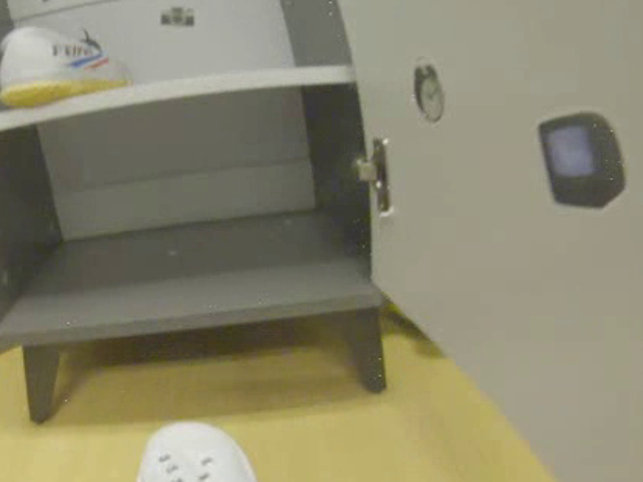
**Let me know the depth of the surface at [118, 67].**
Around 44.7 cm.

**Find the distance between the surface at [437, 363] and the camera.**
Around 56.5 cm.

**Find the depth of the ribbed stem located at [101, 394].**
This image doesn't seem to have a ribbed stem in it.

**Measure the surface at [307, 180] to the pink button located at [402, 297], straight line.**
I'd need a view that shows the pink button, and this one doesn't.

